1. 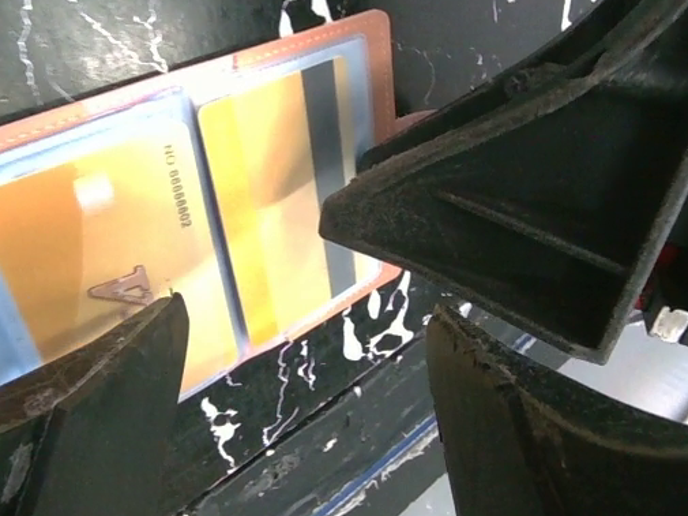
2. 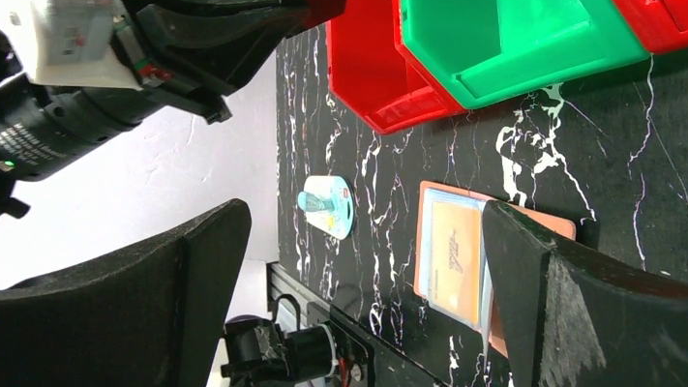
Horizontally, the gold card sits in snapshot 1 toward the left.
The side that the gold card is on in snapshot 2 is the right.
